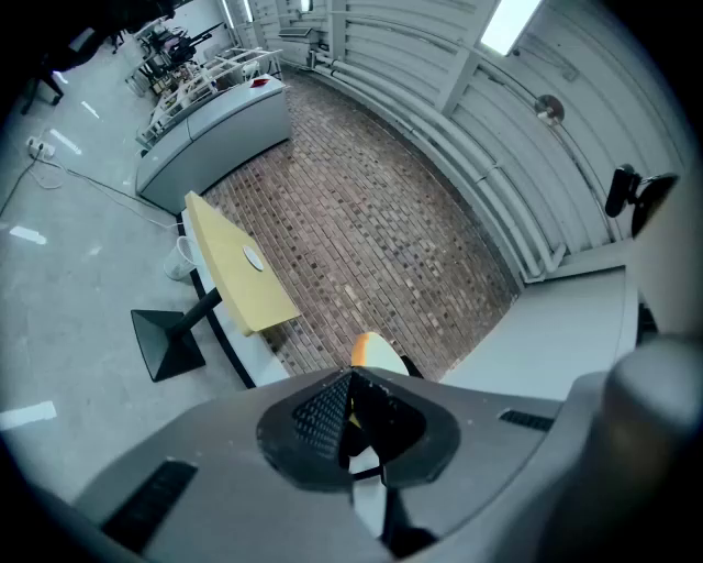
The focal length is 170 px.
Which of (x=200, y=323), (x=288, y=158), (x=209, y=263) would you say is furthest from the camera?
(x=288, y=158)

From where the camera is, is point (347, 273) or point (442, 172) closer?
point (347, 273)

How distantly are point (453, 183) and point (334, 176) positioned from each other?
4.018 ft

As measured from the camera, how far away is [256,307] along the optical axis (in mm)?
546

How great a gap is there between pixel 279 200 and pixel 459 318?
6.110 ft

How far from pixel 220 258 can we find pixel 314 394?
614 mm

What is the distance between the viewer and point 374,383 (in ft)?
0.26

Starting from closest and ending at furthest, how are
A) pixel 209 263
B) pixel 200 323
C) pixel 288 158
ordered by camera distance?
pixel 209 263 < pixel 200 323 < pixel 288 158

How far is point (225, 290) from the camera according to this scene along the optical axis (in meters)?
0.42

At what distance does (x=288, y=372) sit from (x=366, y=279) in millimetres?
948

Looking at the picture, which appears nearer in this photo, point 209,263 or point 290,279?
point 209,263

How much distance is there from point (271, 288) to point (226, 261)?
1.061 feet

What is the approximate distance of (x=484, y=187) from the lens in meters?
1.13

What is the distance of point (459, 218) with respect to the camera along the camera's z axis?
1.37 m

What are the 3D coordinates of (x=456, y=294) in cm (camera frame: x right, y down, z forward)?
(88.1, 10.5, 127.2)

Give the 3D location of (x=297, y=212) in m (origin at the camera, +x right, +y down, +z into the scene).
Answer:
(-0.466, -0.583, 1.300)

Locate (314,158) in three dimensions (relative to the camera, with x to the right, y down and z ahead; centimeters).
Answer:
(-37.0, -120.6, 138.7)

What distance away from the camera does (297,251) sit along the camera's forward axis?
4.125 ft

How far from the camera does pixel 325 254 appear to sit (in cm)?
126.2

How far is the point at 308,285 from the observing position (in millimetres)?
1229

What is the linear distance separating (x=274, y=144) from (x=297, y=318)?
1.78 meters

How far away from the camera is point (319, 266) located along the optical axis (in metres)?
1.25

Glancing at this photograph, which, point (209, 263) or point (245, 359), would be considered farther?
point (245, 359)
